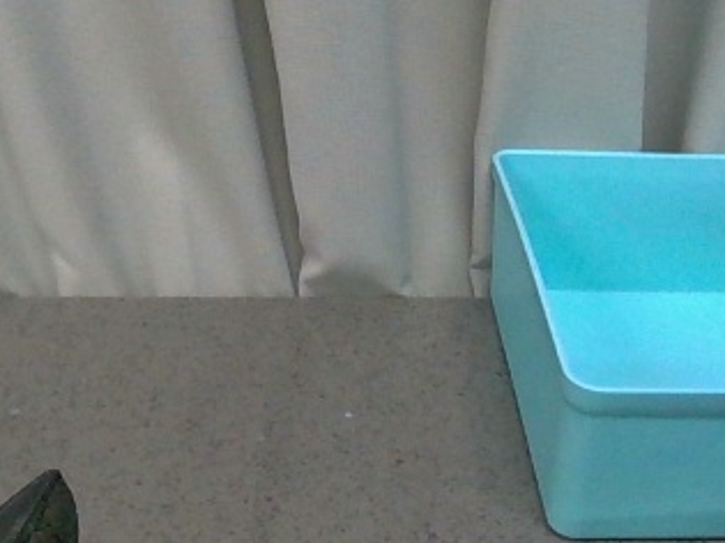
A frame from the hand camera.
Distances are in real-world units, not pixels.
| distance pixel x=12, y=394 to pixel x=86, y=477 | 9.1 centimeters. |
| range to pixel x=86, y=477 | 47.5 centimeters. |
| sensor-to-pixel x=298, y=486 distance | 47.4 centimeters. |
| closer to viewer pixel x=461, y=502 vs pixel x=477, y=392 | Pixel x=461, y=502. |
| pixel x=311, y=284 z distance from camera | 61.6 centimeters. |
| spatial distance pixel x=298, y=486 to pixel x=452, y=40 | 28.0 centimeters. |
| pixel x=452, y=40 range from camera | 56.3 centimeters. |
